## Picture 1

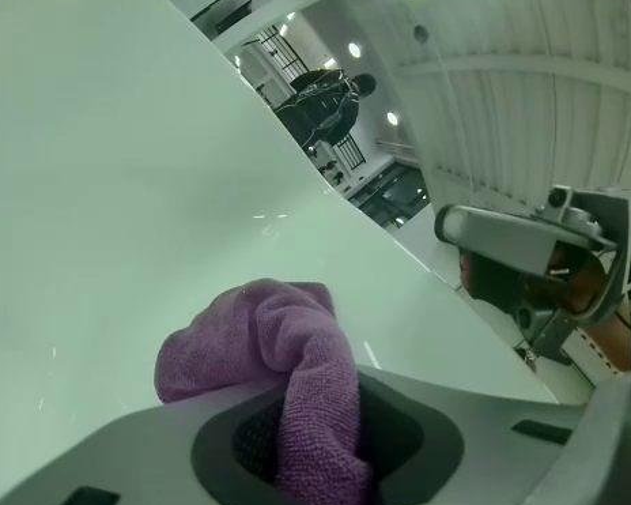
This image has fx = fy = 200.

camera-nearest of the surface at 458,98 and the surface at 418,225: the surface at 458,98
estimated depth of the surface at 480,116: 180 centimetres
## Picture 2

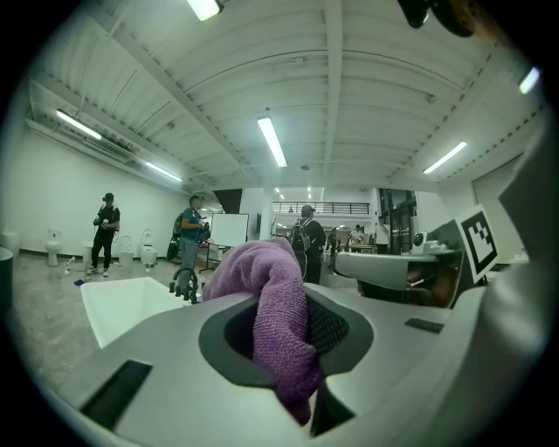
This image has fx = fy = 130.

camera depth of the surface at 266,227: 320 centimetres
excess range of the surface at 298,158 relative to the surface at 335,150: 35 centimetres
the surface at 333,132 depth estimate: 163 centimetres
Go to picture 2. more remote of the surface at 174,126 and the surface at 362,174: the surface at 362,174
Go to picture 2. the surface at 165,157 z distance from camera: 220 centimetres
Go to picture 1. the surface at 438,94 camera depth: 213 centimetres
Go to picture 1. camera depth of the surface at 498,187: 230 centimetres
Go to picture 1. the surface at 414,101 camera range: 252 centimetres
